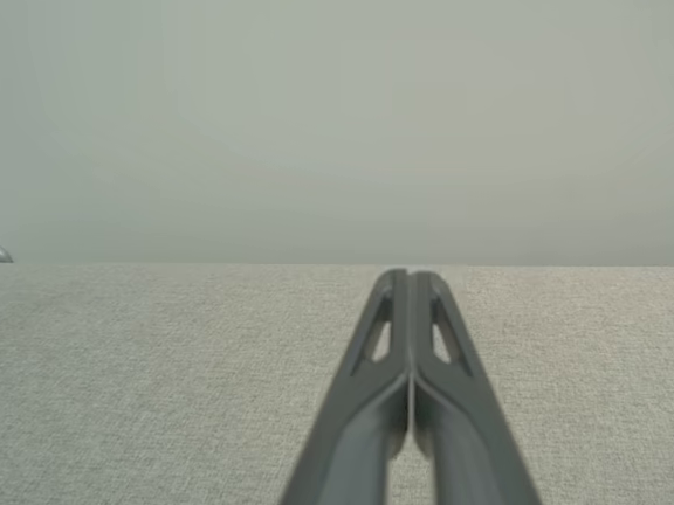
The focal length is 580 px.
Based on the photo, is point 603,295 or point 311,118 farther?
point 311,118

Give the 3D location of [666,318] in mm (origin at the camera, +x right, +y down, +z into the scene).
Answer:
(207, 42, 345)

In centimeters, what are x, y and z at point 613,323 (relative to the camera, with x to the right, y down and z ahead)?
(17.2, 4.4, 34.5)

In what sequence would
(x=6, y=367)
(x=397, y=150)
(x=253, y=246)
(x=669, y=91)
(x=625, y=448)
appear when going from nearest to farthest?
1. (x=625, y=448)
2. (x=6, y=367)
3. (x=669, y=91)
4. (x=397, y=150)
5. (x=253, y=246)

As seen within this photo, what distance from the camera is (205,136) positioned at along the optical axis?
2.139 feet

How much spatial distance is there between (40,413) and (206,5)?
1.368 feet

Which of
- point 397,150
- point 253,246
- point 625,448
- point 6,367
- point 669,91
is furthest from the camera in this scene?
point 253,246

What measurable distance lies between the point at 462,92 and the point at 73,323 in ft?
1.273

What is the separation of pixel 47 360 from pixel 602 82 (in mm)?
494

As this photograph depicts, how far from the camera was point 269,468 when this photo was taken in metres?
0.274

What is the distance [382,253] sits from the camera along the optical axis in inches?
26.10

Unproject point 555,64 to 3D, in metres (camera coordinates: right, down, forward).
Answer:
(0.201, -0.173, 0.508)

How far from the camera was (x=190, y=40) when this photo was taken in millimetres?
601

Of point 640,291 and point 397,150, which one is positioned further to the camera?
point 397,150

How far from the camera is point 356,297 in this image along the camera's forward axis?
0.407 m

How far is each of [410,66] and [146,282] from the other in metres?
0.310

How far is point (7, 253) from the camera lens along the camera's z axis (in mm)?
840

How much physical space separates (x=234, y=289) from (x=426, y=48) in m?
0.291

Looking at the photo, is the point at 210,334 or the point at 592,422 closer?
the point at 592,422

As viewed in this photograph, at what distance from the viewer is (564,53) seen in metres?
0.501

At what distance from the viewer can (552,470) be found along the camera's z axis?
0.828 feet

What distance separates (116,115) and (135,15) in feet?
0.391

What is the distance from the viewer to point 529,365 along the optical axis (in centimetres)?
31.7
